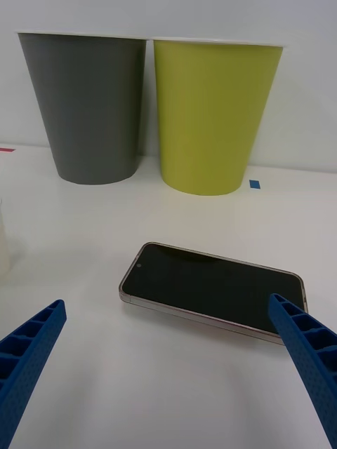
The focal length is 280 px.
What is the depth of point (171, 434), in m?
0.19
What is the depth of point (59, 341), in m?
0.24
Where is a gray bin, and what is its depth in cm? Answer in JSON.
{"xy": [89, 103], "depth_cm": 41.8}
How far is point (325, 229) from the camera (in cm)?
41.0
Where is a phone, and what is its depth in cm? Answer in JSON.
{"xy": [214, 290], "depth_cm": 24.7}
